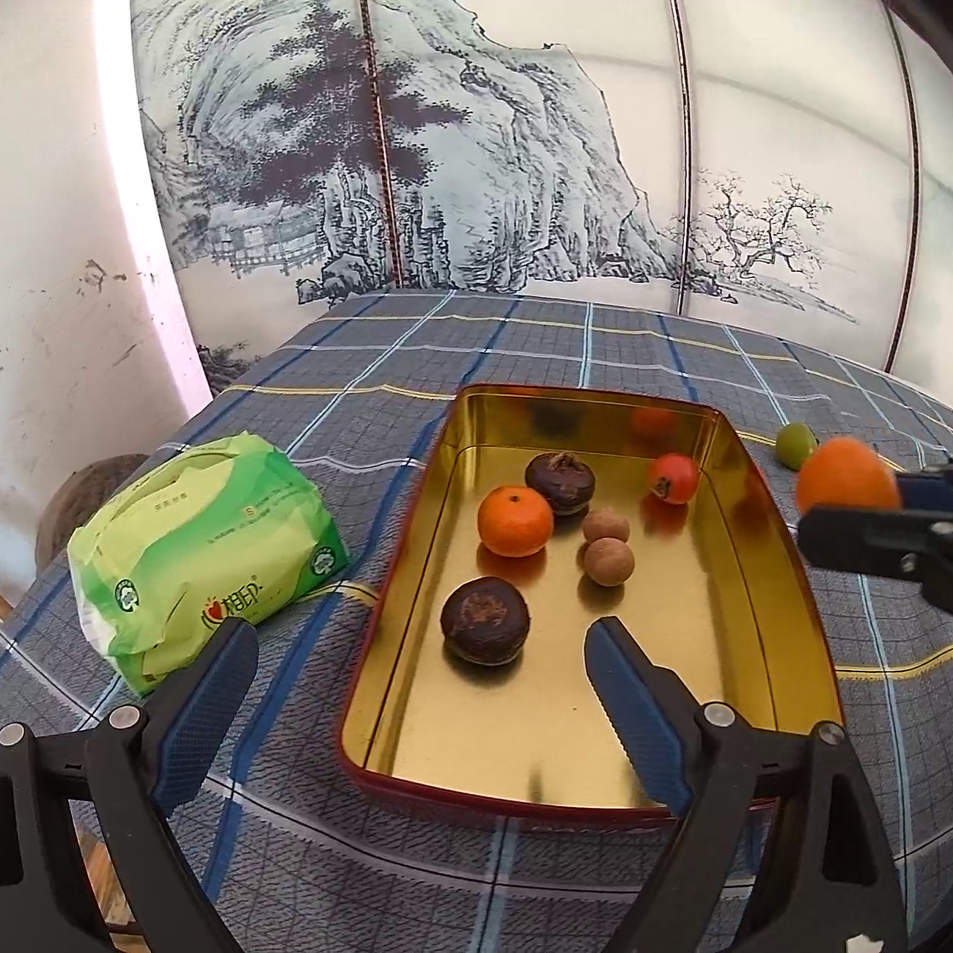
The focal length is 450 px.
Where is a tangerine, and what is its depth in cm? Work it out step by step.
Location: (516, 520)
Edge pixels: (477, 521), (553, 521)
Apparent size = 553 - 477 = 76 px
Physical size: about 3.9 cm
Distance from the camera = focal length * physical size / apparent size = 450 * 3.9 / 76 = 23.1 cm
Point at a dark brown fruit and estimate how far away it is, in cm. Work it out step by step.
Location: (483, 616)
Edge pixels: (474, 579), (496, 665)
Apparent size = sqrt((496 - 474)^2 + (665 - 579)^2) = 89 px
Physical size: about 3.8 cm
Distance from the camera = focal length * physical size / apparent size = 450 * 3.8 / 89 = 19.2 cm
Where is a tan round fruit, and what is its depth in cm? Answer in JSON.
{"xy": [609, 561], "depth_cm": 20.0}
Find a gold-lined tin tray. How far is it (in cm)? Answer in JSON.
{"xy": [715, 600], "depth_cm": 19.5}
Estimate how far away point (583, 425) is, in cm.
28.2
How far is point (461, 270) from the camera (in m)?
0.697
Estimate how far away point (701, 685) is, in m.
0.162
